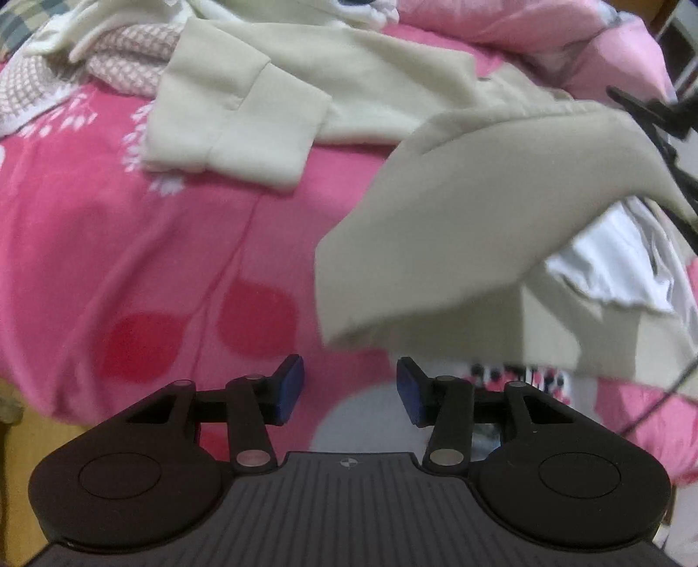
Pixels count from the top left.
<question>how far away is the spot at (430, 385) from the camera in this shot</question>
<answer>~10cm</answer>
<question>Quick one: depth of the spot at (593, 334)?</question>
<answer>~23cm</answer>
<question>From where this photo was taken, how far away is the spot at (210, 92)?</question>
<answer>~21cm</answer>
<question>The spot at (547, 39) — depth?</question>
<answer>~40cm</answer>
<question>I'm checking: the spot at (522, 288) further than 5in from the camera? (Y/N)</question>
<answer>Y</answer>
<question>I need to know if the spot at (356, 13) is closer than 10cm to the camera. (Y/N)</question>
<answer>N</answer>
